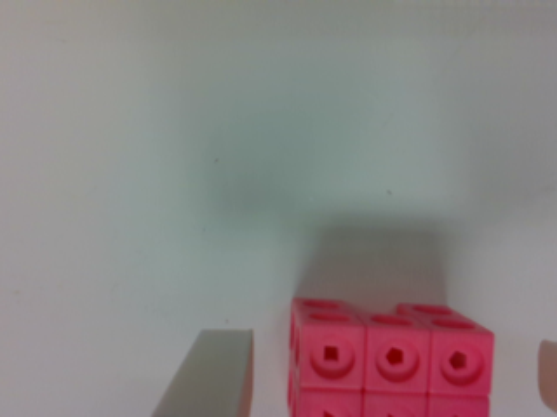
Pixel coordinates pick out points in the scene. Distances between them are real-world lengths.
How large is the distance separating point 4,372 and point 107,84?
0.362 feet

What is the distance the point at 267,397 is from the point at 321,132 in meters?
0.100

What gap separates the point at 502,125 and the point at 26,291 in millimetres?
184

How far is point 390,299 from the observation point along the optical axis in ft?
0.655

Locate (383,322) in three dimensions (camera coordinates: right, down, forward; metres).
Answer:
(0.033, 0.036, 0.168)

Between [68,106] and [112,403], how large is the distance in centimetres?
10.9

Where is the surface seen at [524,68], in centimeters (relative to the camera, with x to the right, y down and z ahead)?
(9.1, -5.2, 20.0)

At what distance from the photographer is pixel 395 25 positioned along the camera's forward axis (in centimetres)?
19.8

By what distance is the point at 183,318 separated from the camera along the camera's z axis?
196 mm

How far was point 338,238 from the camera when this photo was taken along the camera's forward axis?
0.651 ft

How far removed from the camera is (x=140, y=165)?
194 millimetres

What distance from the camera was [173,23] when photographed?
0.636 feet

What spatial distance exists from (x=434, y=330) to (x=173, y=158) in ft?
0.351

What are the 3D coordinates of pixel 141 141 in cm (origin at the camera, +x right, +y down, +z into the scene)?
(-5.0, -2.4, 19.4)

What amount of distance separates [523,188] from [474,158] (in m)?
0.022

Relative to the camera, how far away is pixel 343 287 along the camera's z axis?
19.9cm

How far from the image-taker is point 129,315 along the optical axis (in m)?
0.195

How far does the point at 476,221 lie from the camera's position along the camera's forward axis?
201 millimetres
